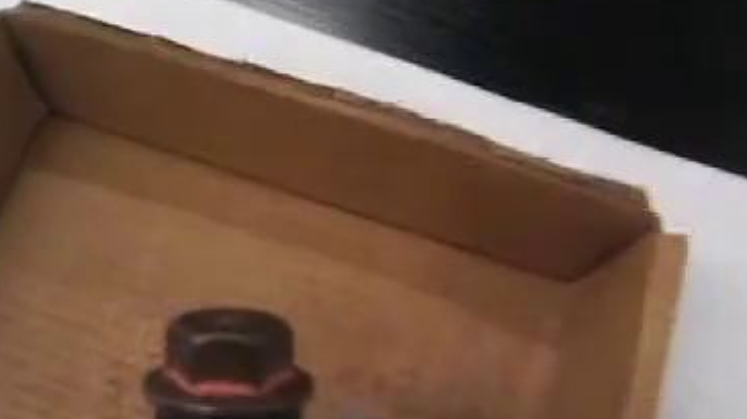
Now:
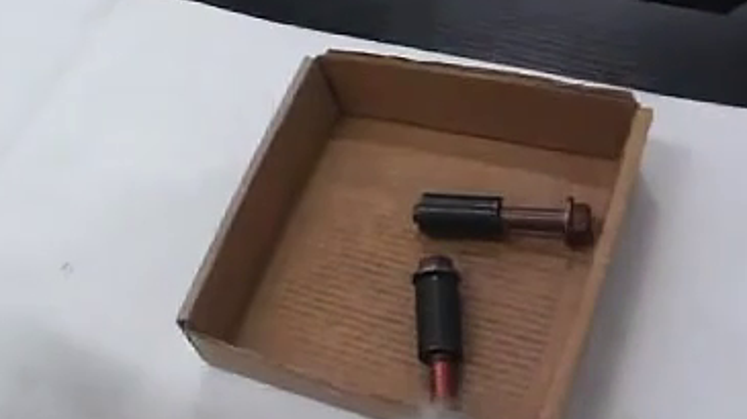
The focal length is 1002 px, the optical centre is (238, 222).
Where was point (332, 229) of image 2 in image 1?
[15, 388]
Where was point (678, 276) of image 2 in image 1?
out of view
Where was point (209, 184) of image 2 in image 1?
out of view
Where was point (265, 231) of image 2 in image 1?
out of view
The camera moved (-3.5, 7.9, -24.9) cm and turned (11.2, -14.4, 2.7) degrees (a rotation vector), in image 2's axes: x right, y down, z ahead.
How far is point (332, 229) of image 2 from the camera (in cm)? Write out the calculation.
Same point in image 1: (15, 388)
Lens distortion: small
Without the rotation = (15, 388) rotated by (-11.2, 14.4, -2.7) degrees = (279, 598)
Shift in y = 598 - 229 = 369 px
Pixels from centre = 598 - 222 = 376 px
Depth = (focal length * move down - pixels from centre * move ahead) / shift = (1002 * 7.9 - 376 * (-24.9)) / 369 = (7915.8 - (-9362.4)) / 369 = 17278.2 / 369 = 46.8 cm
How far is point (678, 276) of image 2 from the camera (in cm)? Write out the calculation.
Same point in image 1: out of view, so can't triangulate
Estimated depth ≈ 41.7 cm
